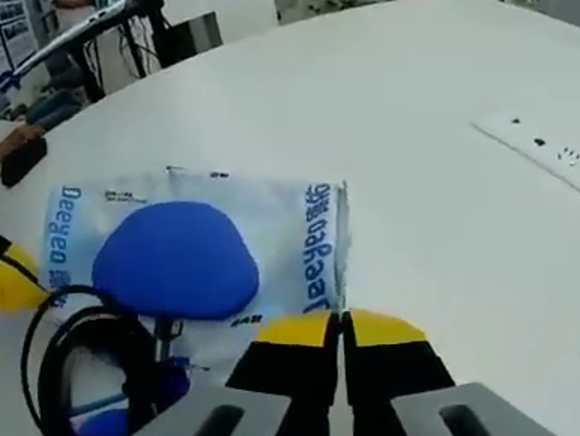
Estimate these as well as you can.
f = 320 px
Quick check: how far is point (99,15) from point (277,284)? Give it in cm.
60.1cm

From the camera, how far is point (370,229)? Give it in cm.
19.4cm

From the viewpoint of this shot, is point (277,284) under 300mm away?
yes

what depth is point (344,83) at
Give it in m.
0.332m

